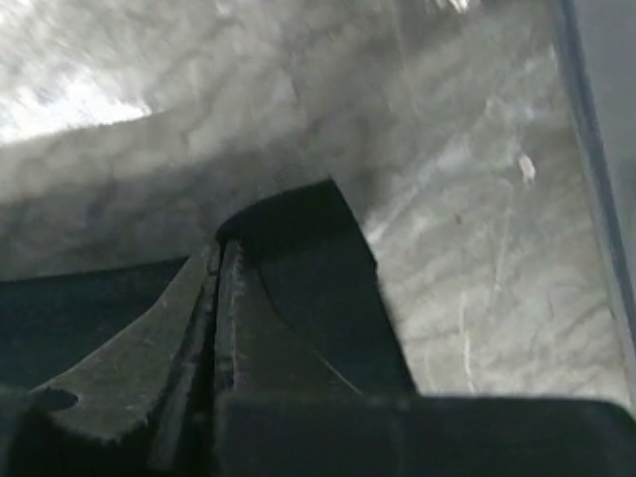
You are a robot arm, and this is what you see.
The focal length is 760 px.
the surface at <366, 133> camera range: 181 millimeters
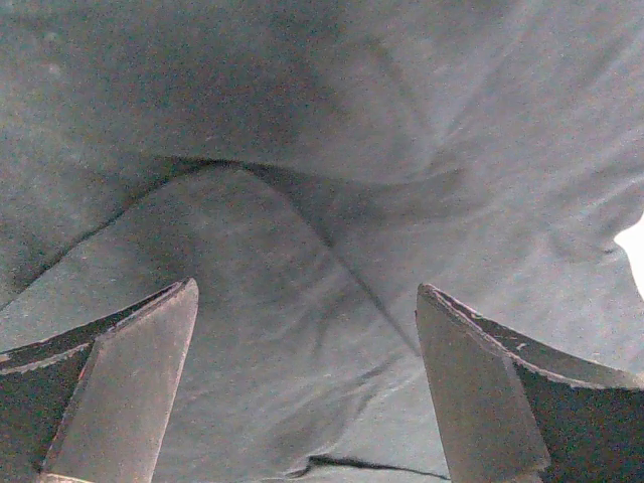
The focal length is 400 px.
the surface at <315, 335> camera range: 201 millimeters
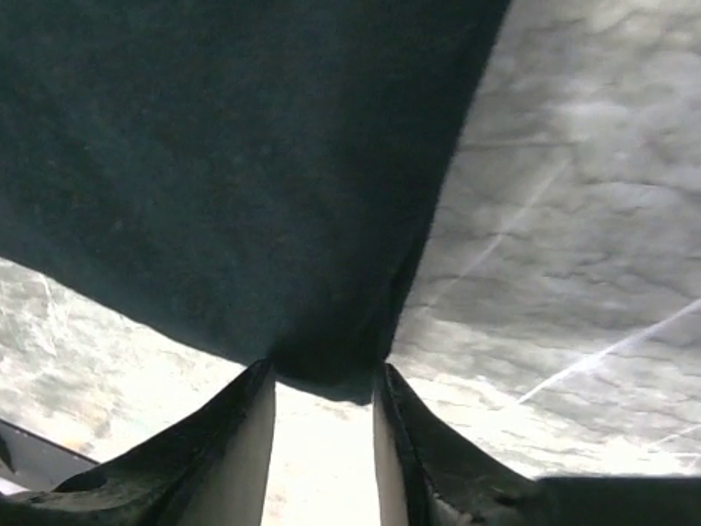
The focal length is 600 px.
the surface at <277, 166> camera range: 137 millimeters
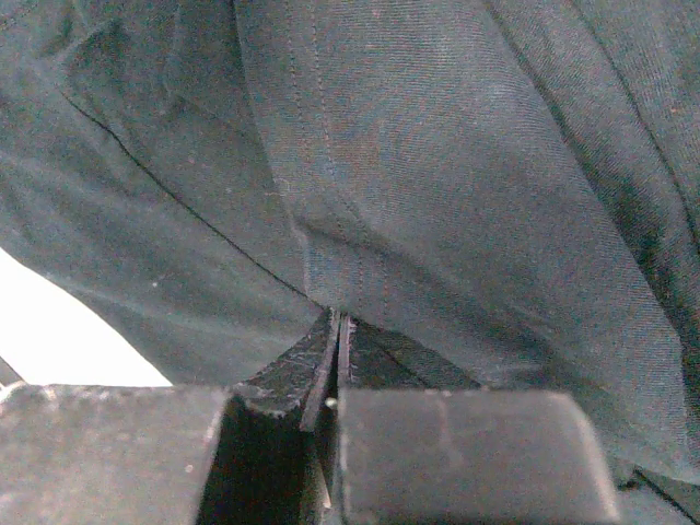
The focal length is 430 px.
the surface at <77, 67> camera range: 146 millimeters
